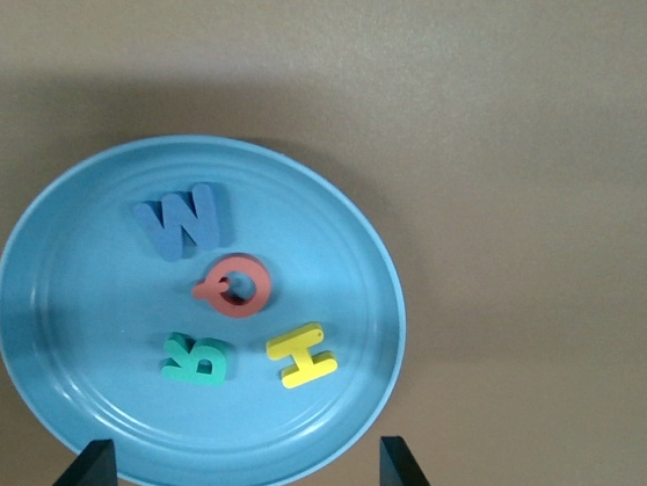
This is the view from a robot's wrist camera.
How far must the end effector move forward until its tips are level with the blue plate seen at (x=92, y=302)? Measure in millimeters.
73 millimetres.
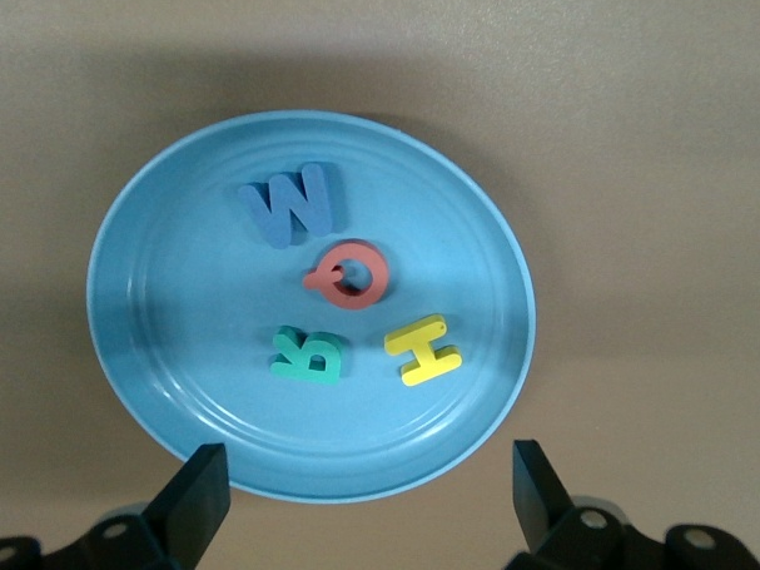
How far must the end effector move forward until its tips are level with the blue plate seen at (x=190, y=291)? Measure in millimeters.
70 millimetres.
